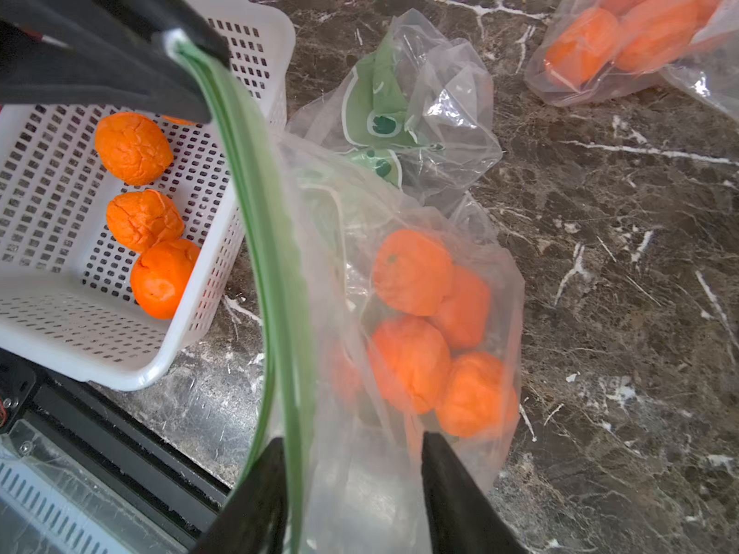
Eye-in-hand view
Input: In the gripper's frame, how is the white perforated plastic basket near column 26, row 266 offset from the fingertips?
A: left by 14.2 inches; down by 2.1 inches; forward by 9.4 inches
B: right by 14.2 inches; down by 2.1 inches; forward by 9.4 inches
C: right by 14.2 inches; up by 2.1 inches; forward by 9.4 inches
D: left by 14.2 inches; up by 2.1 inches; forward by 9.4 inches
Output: A: left by 14.2 inches; down by 2.1 inches; forward by 9.4 inches
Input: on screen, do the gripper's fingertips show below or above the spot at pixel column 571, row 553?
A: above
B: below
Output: A: above
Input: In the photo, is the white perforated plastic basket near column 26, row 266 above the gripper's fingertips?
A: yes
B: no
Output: A: yes
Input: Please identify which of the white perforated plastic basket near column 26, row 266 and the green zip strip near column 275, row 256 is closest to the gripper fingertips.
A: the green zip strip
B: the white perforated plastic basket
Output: A: the green zip strip
